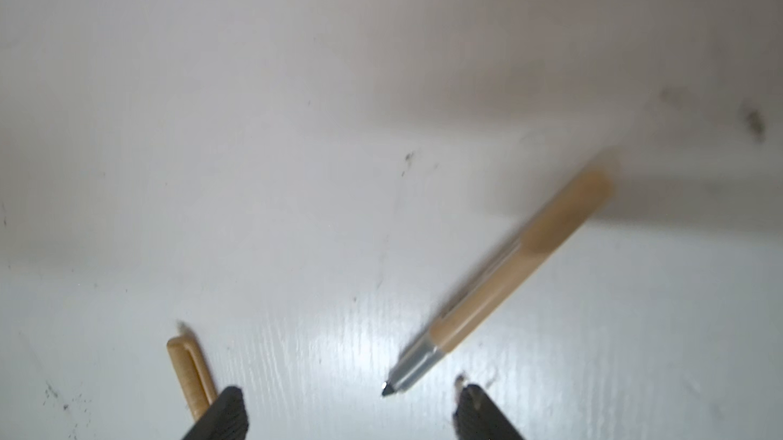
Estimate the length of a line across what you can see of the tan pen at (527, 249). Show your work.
Physical size ≈ 12.6 cm
Opposite edges: (382, 391), (608, 171)
Apparent size = √((608 - 382)² + (391 - 171)²) = 315 px
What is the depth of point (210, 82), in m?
0.180
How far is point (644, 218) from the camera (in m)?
0.113
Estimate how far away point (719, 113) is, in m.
0.100
